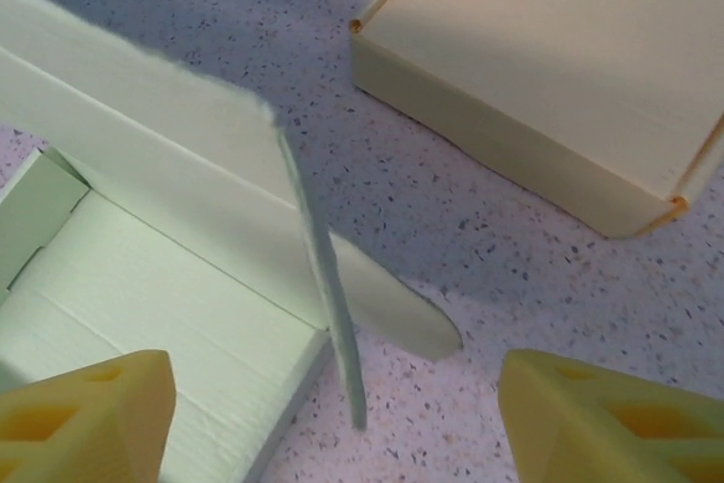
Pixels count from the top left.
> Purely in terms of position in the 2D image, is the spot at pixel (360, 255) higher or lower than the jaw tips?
In the 2D image, the spot at pixel (360, 255) appears higher than the jaw tips.
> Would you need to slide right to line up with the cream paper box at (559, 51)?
yes
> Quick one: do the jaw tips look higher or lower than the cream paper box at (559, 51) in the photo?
In the photo, the jaw tips appear lower than the cream paper box at (559, 51).
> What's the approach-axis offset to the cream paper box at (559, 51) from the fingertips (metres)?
0.135 metres or so.
